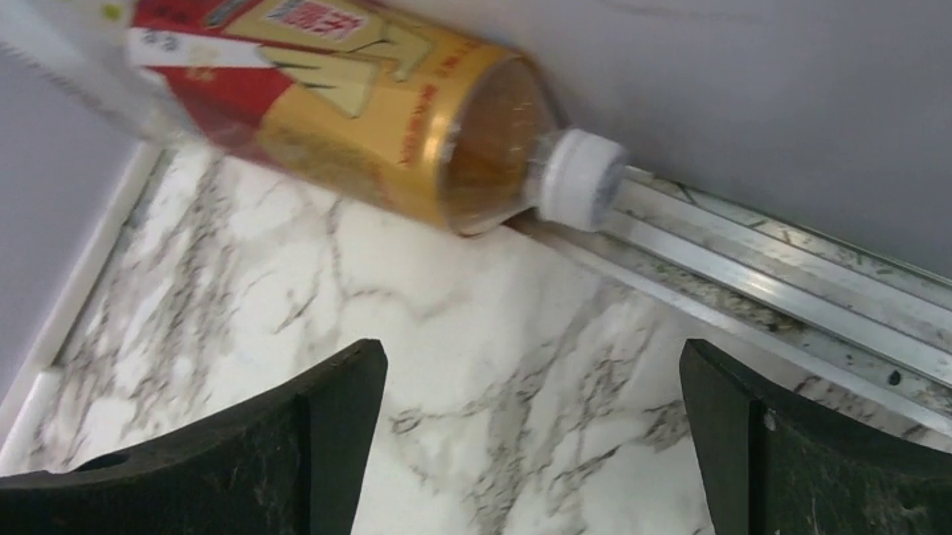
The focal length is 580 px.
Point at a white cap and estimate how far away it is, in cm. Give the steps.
Location: (584, 171)
Endpoints: (565, 225), (596, 136)
Size in pixels = √((596 − 565)² + (225 − 136)²) = 94 px
Real size ≈ 2.9 cm
Depth = focal length × real size ÷ size in pixels = 580 × 2.9 ÷ 94 = 17.9 cm
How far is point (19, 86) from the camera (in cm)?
24.9
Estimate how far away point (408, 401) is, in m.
0.22
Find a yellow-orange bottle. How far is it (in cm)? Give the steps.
Location: (338, 90)
Endpoints: (344, 192), (406, 14)
Size in pixels = √((406 − 344)² + (192 − 14)²) = 188 px
Real size ≈ 6.2 cm
Depth = focal length × real size ÷ size in pixels = 580 × 6.2 ÷ 188 = 19.1 cm
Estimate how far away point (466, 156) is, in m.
0.17
